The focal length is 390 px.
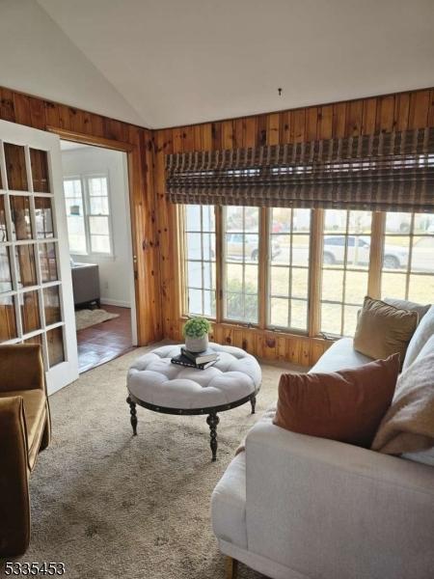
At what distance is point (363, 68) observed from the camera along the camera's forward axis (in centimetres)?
269

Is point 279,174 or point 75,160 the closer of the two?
point 279,174

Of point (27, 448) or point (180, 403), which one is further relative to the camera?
point (180, 403)

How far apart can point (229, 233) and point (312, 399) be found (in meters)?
2.69

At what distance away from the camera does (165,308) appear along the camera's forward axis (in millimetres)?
4426

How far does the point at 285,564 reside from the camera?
1372mm

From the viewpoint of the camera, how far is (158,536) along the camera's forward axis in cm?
175

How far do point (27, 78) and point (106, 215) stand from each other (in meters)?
3.39

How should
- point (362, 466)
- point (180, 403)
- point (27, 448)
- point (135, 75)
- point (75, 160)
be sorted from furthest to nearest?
point (75, 160) > point (135, 75) > point (180, 403) > point (27, 448) > point (362, 466)

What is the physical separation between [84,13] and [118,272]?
3.92 metres

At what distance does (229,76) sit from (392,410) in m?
2.75

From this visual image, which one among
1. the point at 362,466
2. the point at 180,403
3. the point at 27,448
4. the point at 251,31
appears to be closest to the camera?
the point at 362,466

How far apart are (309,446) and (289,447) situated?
0.06 m

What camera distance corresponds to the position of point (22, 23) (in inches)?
102

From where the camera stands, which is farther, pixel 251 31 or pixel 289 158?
pixel 289 158

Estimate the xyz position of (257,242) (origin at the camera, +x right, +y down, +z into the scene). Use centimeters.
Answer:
(38, -45, 372)

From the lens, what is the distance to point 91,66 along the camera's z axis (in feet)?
10.4

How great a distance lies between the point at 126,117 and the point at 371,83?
2152 mm

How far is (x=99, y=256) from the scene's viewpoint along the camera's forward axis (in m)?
6.29

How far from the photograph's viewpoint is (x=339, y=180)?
10.0 feet

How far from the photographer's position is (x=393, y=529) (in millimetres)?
1147

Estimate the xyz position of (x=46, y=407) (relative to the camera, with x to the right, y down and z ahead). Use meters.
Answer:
(-0.98, 0.68, 2.24)

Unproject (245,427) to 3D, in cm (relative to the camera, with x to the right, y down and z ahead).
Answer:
(19, 93, 264)
